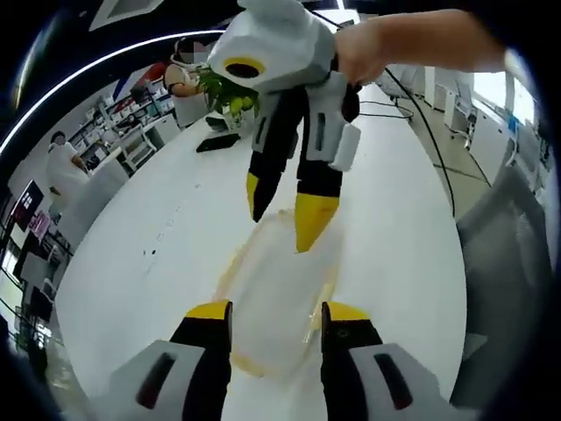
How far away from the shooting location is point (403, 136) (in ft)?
1.458

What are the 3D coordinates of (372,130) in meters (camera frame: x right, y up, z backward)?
(0.298, 0.276, -0.489)

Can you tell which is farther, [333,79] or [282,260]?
[282,260]

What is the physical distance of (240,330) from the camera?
20.8 cm

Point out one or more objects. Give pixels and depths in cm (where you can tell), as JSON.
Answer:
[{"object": "clear plastic container", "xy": [279, 294]}, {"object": "grey chair", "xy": [503, 263]}, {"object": "white table", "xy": [176, 237], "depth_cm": 34.4}, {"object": "potted plant", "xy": [223, 89], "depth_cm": 48.3}, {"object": "black cable", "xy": [428, 126]}]

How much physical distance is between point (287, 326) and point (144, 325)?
253 millimetres

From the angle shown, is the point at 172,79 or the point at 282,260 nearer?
the point at 282,260

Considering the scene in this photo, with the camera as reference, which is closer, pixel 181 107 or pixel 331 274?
pixel 331 274

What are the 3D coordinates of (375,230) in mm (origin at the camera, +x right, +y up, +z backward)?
(155, -21, -266)

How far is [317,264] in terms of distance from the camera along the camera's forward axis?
0.253 meters

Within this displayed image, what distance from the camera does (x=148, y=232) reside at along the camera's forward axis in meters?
0.375

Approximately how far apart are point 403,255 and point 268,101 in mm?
266

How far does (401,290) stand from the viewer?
0.639 feet

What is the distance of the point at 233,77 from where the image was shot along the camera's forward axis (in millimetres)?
101

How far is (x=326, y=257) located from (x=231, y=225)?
0.178 metres

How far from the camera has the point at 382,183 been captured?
1.081 feet

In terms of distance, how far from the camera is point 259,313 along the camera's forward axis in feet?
0.725

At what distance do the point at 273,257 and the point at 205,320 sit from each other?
203 millimetres
